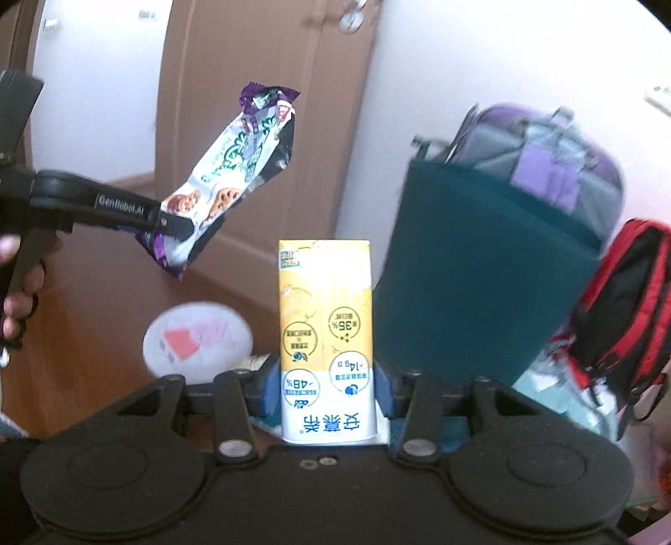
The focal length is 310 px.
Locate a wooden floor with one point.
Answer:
[84,336]

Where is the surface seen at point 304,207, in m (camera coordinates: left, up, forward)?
(0.073, 0.211, 0.834)

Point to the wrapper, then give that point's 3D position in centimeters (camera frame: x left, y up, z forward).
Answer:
(227, 176), at (7.8, 8.1, 21.6)

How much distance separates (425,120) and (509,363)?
24.32 inches

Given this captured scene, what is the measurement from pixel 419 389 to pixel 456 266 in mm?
188

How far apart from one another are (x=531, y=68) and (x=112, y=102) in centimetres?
236.2

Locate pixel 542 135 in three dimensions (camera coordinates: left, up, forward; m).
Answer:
(-0.315, 0.223, 0.347)

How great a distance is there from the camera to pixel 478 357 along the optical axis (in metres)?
0.263

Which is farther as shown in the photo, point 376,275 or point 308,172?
point 376,275

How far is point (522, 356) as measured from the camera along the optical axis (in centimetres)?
23.9

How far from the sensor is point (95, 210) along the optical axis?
14.2 cm

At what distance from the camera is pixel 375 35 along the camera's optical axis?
0.613 metres

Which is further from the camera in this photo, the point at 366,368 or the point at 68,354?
the point at 68,354

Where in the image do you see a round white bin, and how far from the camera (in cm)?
(197, 340), 69.1 cm

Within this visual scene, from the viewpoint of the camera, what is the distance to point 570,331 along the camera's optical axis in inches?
17.64

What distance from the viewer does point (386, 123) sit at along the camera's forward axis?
2.334 ft

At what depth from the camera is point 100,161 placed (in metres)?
1.681

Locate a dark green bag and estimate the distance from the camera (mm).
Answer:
[482,285], 235 mm

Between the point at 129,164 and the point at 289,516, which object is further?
the point at 129,164

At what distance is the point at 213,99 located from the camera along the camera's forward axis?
2.576 ft

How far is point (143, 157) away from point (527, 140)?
246.6cm
